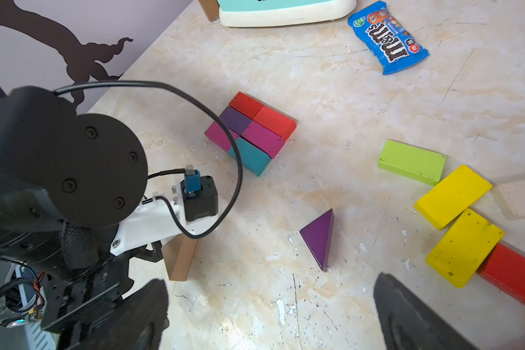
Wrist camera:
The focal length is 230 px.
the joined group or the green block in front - the green block
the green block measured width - 34 millimetres
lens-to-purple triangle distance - 235 millimetres
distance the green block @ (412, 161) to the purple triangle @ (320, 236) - 128 millimetres
